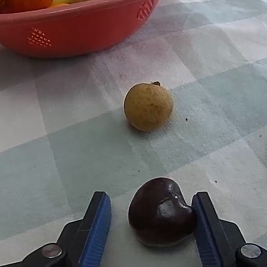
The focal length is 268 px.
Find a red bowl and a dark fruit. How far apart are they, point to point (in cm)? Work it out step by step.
Red bowl: at (80, 36), depth: about 16.1 cm
Dark fruit: at (161, 213), depth: about 10.6 cm
Gap in the image plane: about 10.7 cm
Depth gap = 16.1 - 10.6 = 5.5 cm
Straight-line distance = sqrt(gap in the image plane^2 + depth gap^2) = sqrt(10.7^2 + 5.5^2) = 12.0 cm
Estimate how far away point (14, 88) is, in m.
0.173
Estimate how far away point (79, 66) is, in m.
0.186
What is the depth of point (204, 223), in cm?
9.8
